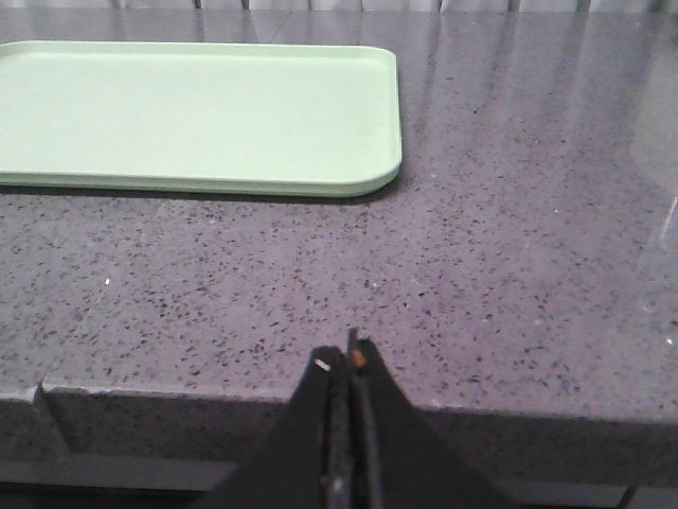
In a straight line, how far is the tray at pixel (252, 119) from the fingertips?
28.7 cm

